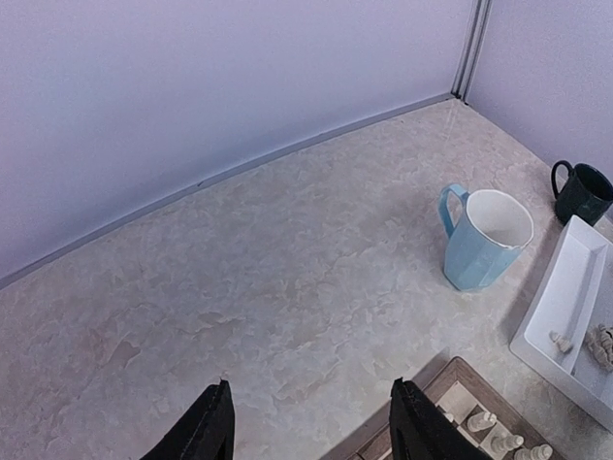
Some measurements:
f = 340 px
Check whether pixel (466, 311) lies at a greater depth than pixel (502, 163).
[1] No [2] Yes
1
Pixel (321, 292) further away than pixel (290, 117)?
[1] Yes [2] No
2
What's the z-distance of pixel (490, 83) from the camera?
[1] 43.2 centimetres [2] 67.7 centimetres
2
